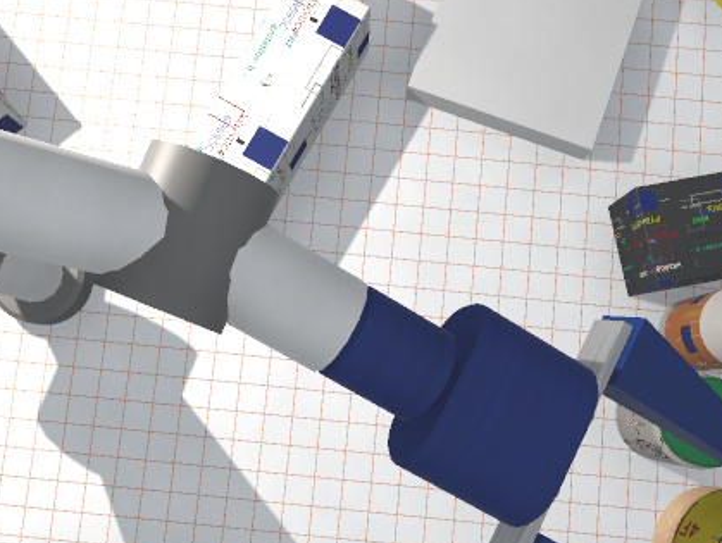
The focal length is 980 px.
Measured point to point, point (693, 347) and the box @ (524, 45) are 254mm apart.
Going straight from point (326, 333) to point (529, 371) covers 85mm.
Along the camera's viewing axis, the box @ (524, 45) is 744mm out.
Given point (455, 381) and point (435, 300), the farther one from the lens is point (435, 300).
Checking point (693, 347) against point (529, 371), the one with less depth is point (529, 371).
